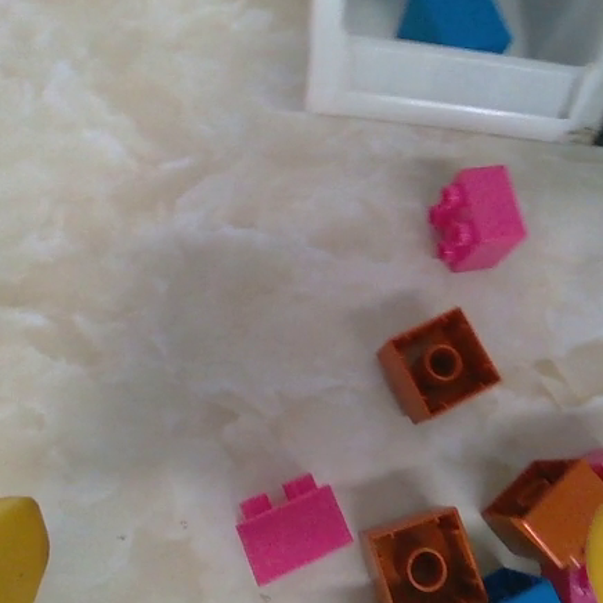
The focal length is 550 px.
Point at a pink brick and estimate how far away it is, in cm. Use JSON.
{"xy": [295, 529], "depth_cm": 17.1}
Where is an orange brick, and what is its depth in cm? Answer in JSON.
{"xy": [425, 564], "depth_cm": 18.1}
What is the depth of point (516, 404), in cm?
21.8
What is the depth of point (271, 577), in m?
0.167
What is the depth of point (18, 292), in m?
0.207
